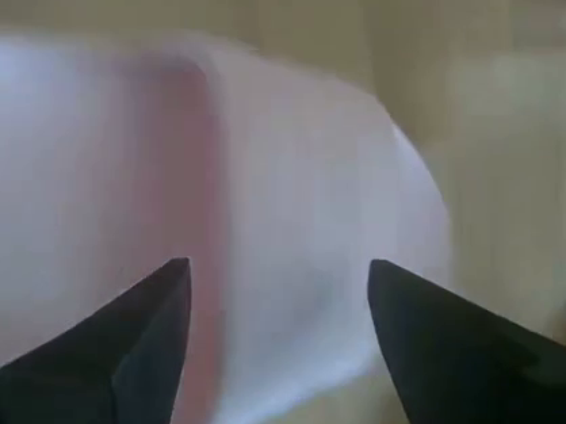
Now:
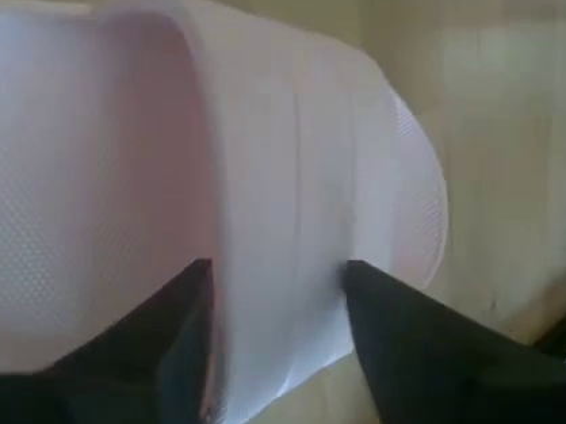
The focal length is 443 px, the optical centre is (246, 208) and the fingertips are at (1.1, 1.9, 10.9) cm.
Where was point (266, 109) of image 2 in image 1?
[273, 148]
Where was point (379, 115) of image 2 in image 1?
[381, 149]
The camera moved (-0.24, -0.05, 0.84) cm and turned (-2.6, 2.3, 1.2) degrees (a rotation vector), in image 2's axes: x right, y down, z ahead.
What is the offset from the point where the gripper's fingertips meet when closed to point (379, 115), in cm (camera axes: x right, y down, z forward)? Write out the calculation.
In image 1: (381, 149)
Lens distortion: small
With the camera's turn undone = (381, 149) rotated by (2.6, -2.3, -1.2) degrees = (361, 127)
Shift in x = 361 - 379 = -18 px
Pixels from centre = 361 - 246 = 115 px
Depth = (focal length · move right - pixels from centre · move ahead) / shift = (443 · (-0.24) - 115 · 0.84) / (-18) = (-106.32 - 96.6) / (-18) = -202.92 / (-18) = 11.3 cm
Right of the camera = (x - centre x) · depth / focal length = (379 - 246) · 11.3 / 443 = 3.4 cm
Down from the camera = (y - centre y) · depth / focal length = (115 - 208) · 11.3 / 443 = -2.4 cm
From the fingertips = (right, down, depth) - fingertips = (3.4, -2.4, 11.3) - (1.1, 1.9, 10.9) = (2.3, -4.3, 0.4) cm
Would the fingertips close on that exact spot? no
